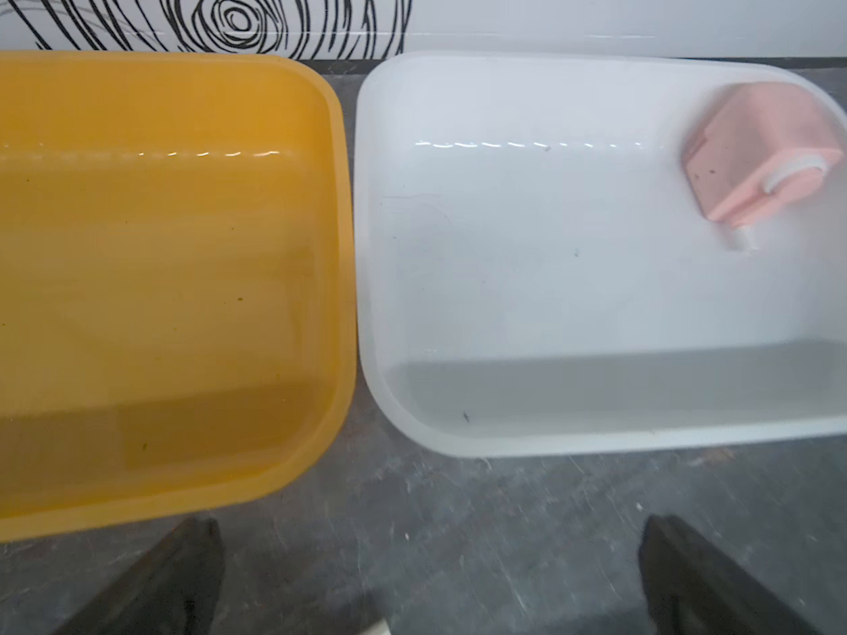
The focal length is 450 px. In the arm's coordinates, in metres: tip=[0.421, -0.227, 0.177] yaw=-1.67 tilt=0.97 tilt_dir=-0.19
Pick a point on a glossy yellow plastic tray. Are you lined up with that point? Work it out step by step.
Glossy yellow plastic tray: at (69, 264)
Spot straight below the gripper: (386, 536)
Offset right in the picture ≈ -0.208 m
Offset up in the picture ≈ 0.143 m
Picture right, in the arm's axes = (cos(yaw), sin(yaw)) = (cos(-1.67), sin(-1.67)) = (-0.099, -0.995)
Picture up, in the arm's axes = (-sin(yaw), cos(yaw)) = (0.995, -0.099)
Move = offset right * picture right + offset up * picture up = -0.208 * (-0.099, -0.995) + 0.143 * (0.995, -0.099) = (0.163, 0.193) m
Target = tip + move = (0.421, -0.227) + (0.163, 0.193) = (0.584, -0.034) m
Length of the move = sqrt(0.163^2 + 0.193^2) = 0.253 m
Lined up (within 0.02 m)? 0.253 >= 0.02, so no
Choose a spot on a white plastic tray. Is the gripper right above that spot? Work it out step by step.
White plastic tray: at (569, 317)
Spot straight below the gripper: (386, 536)
Offset right in the picture ≈ 0.120 m
Offset up in the picture ≈ 0.126 m
Picture right, in the arm's axes = (cos(yaw), sin(yaw)) = (cos(-1.67), sin(-1.67)) = (-0.099, -0.995)
Picture up, in the arm's axes = (-sin(yaw), cos(yaw)) = (0.995, -0.099)
Move = offset right * picture right + offset up * picture up = 0.120 * (-0.099, -0.995) + 0.126 * (0.995, -0.099) = (0.113, -0.132) m
Target = tip + move = (0.421, -0.227) + (0.113, -0.132) = (0.534, -0.359) m
Length of the move = sqrt(0.113^2 + (-0.132)^2) = 0.174 m
Lined up (within 0.02 m)? 0.174 >= 0.02, so no
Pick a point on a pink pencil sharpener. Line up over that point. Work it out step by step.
Pink pencil sharpener: at (764, 151)
Spot straight below the gripper: (386, 536)
Offset right in the picture ≈ 0.238 m
Offset up in the picture ≈ 0.213 m
Picture right, in the arm's axes = (cos(yaw), sin(yaw)) = (cos(-1.67), sin(-1.67)) = (-0.099, -0.995)
Picture up, in the arm's axes = (-sin(yaw), cos(yaw)) = (0.995, -0.099)
Move = offset right * picture right + offset up * picture up = 0.238 * (-0.099, -0.995) + 0.213 * (0.995, -0.099) = (0.188, -0.258) m
Target = tip + move = (0.421, -0.227) + (0.188, -0.258) = (0.609, -0.485) m
Length of the move = sqrt(0.188^2 + (-0.258)^2) = 0.319 m
Lined up to begin with (within 0.02 m)? 0.319 >= 0.02, so no
